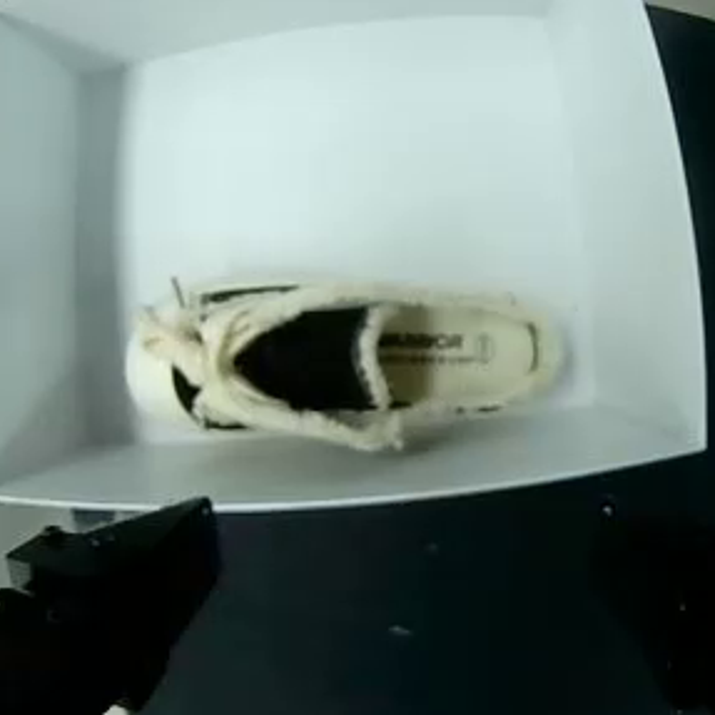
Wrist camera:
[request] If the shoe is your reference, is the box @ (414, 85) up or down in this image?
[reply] up
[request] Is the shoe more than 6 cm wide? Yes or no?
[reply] yes
